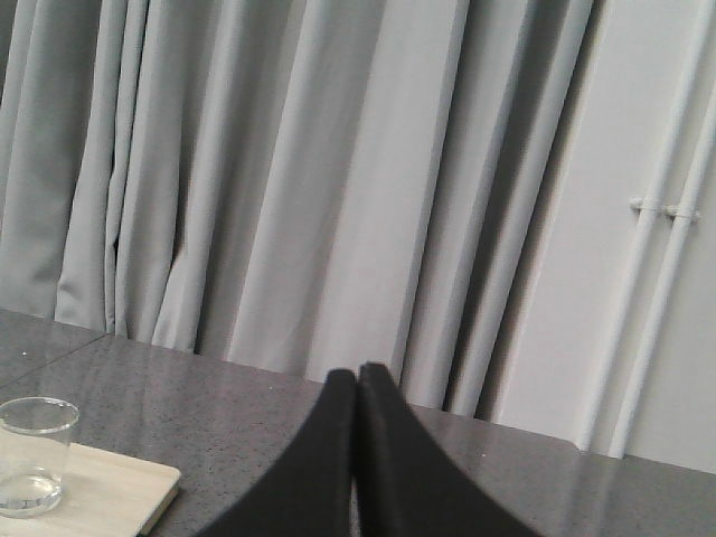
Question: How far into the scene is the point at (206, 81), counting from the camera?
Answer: Roughly 0.762 meters.

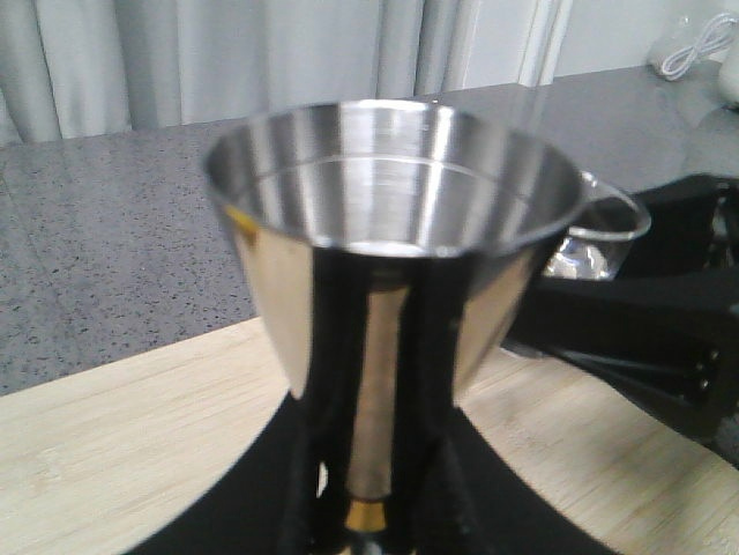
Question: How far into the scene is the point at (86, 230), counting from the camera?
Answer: Roughly 0.387 meters.

